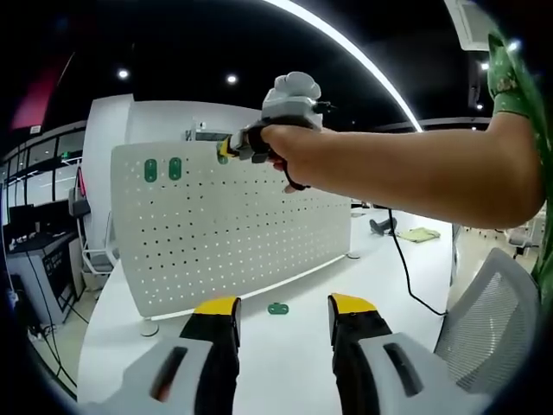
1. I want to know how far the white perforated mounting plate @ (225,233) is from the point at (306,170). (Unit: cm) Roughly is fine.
Around 26 centimeters, point to point.
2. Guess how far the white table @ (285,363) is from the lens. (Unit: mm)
Looks like 213 millimeters.
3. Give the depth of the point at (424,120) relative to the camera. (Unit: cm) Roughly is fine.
It's roughly 326 centimeters from the lens.
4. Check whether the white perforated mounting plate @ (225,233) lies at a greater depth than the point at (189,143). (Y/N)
Y
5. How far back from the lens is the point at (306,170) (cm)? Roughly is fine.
Maybe 19 centimeters.
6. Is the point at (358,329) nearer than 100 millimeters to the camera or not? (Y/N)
Y
